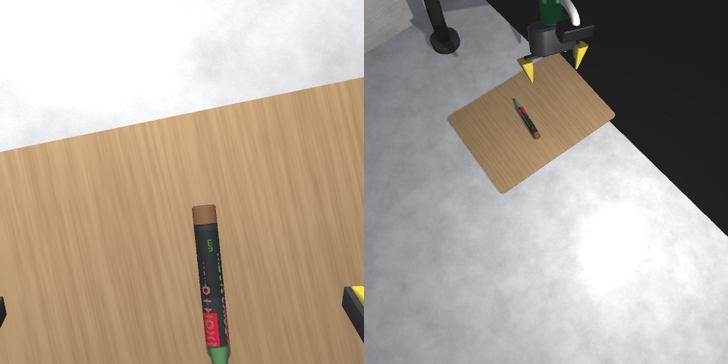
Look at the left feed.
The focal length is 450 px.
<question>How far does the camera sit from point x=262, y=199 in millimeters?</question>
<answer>369 millimetres.</answer>
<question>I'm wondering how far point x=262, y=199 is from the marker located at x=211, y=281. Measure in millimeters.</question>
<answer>81 millimetres.</answer>
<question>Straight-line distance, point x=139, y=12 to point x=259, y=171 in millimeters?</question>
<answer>162 millimetres.</answer>
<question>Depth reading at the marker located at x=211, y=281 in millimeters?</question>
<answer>341 millimetres.</answer>
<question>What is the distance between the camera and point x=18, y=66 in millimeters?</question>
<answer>343 millimetres.</answer>
